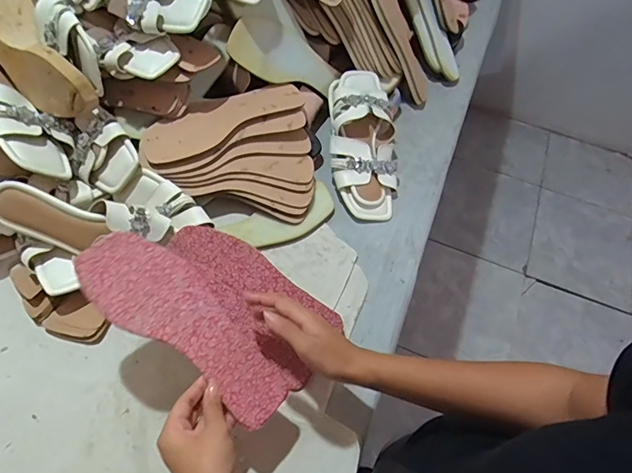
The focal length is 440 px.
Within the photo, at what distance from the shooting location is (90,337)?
543 millimetres

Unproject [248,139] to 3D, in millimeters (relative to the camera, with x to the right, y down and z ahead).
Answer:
(-98, -141, 640)

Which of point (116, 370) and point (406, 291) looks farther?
point (406, 291)

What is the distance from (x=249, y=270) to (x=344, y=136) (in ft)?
0.840

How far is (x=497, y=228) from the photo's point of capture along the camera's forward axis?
1.614 m

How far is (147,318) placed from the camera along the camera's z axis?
433 millimetres

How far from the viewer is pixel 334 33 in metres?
0.691

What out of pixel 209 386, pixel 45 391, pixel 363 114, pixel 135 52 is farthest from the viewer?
pixel 363 114

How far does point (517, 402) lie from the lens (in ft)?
1.239

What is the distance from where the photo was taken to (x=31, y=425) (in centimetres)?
50.2

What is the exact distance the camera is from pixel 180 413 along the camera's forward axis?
0.403 m

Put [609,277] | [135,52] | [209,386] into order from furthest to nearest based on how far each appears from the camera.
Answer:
[609,277]
[135,52]
[209,386]

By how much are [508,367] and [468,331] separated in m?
1.051

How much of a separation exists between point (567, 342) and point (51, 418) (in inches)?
57.17

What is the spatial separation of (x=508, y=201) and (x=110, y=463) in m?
1.578

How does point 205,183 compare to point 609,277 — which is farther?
point 609,277

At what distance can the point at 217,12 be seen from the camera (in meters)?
0.639

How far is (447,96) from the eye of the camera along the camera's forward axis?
798mm

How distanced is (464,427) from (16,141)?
59.5 centimetres

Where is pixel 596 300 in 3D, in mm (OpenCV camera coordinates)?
(942, 216, 1477)

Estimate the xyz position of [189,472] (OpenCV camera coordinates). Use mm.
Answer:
(-105, 195, 363)

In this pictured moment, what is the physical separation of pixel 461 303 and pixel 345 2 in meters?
1.064
